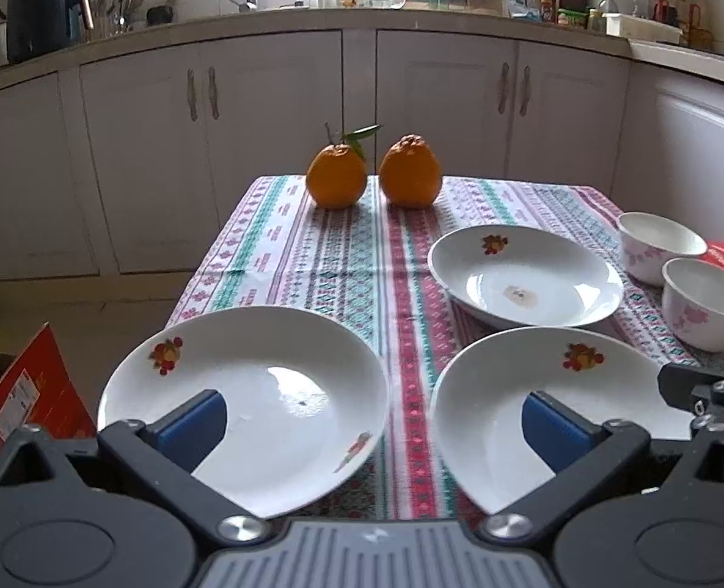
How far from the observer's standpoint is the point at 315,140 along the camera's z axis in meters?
1.16

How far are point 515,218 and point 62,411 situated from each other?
872mm

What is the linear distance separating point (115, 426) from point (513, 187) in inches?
26.48

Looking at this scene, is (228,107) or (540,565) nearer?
(540,565)

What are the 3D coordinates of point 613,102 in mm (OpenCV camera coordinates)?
(739, -563, 1108)

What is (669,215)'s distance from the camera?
98.7cm

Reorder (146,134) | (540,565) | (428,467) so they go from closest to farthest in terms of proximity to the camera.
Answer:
(540,565)
(428,467)
(146,134)

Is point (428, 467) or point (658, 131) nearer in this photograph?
point (428, 467)

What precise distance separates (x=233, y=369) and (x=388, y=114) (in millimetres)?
986

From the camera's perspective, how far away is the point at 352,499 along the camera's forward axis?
0.23 m

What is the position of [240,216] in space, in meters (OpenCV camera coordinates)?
(-0.154, -0.097, 0.556)

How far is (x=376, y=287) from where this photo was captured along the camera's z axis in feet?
1.37

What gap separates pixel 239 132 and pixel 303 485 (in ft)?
3.56

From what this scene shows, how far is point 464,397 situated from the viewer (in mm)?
274

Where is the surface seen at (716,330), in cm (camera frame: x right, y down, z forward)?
(29.5, 3.2, 29.5)

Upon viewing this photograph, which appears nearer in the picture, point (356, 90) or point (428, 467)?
point (428, 467)

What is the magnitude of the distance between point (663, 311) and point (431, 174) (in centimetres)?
32.0

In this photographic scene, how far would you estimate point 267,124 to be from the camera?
112.7 centimetres

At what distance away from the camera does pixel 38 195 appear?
45.65 inches

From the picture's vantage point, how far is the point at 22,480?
0.07 meters

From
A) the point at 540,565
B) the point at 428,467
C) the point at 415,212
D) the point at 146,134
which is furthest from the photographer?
the point at 146,134

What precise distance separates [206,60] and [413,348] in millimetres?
1025

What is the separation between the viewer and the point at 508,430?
0.27m
